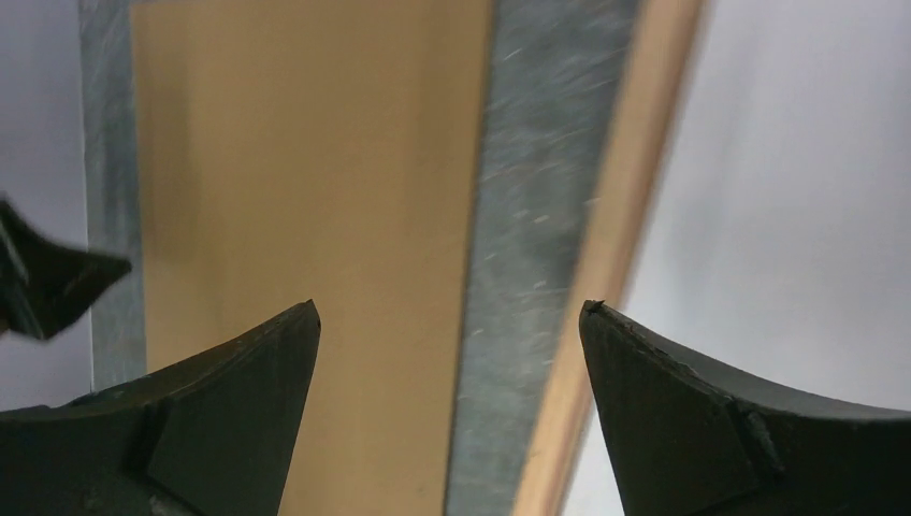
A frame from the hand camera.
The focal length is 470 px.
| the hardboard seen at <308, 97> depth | 28.8 centimeters |
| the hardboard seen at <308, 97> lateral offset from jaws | left 8.8 centimeters |
